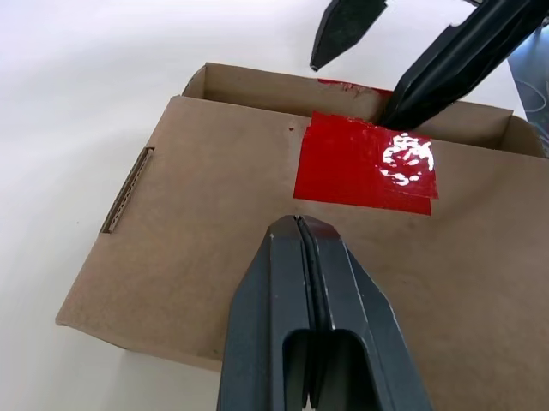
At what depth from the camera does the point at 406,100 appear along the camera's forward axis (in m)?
0.136

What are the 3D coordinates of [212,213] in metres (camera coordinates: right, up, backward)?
(-0.019, -0.002, -0.105)

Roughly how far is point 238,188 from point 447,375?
0.077 meters

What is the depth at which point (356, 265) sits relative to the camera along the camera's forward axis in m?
0.070

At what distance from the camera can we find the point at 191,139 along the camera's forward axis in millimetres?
121

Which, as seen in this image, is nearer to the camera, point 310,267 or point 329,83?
point 310,267

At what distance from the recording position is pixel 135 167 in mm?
115

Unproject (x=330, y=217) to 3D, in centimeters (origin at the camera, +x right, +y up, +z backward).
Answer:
(1.8, -0.3, -10.9)

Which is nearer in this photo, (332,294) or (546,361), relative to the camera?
(332,294)

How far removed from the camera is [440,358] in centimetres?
8.4

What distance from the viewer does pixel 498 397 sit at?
0.080 m

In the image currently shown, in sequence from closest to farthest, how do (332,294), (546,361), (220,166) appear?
1. (332,294)
2. (546,361)
3. (220,166)

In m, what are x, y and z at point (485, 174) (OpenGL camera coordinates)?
(0.073, 0.011, -0.116)

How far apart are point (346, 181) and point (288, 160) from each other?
0.070 feet

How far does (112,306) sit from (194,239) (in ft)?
0.091

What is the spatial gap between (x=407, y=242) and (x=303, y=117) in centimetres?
5.9

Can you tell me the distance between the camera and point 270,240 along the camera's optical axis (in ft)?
0.252

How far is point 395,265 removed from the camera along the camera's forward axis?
97 mm

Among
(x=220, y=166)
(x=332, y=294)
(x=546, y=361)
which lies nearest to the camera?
(x=332, y=294)

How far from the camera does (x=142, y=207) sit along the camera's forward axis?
106mm

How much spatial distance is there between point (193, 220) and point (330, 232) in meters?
0.043

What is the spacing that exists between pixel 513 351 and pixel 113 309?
104 mm

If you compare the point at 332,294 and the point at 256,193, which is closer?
the point at 332,294
